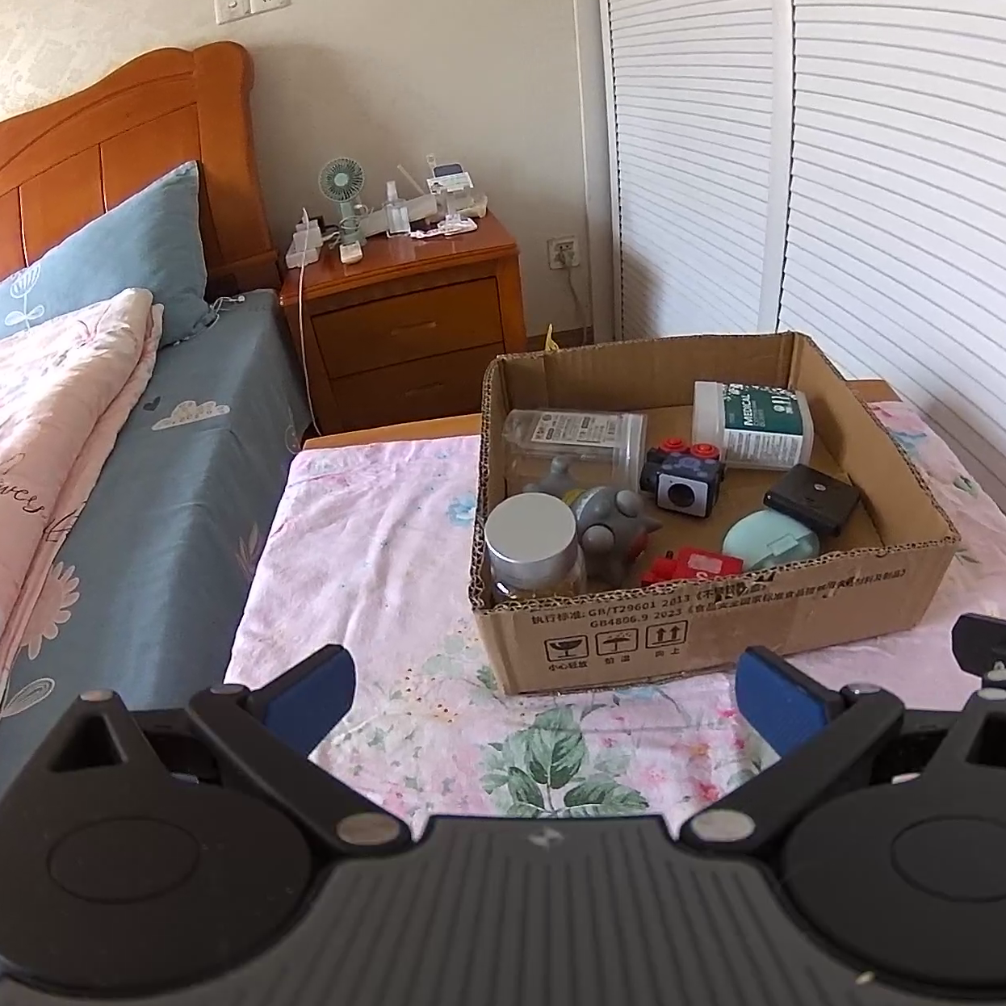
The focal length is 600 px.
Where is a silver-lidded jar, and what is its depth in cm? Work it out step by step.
Pixel: (533, 536)
Edges: (524, 493), (541, 595)
Apparent span = sqrt((541 - 524)**2 + (595 - 493)**2) = 103 px
Real span ~ 4.6 cm
Distance = focal length * real span / apparent span = 600 * 4.6 / 103 = 26.8 cm
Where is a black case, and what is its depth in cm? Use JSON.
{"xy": [811, 500], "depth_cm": 33.9}
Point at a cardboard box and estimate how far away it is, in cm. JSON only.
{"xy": [714, 626], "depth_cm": 27.9}
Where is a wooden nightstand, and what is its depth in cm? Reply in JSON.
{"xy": [408, 306], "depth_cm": 110.9}
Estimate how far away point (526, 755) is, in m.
0.286
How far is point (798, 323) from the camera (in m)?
0.776
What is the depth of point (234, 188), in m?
1.017
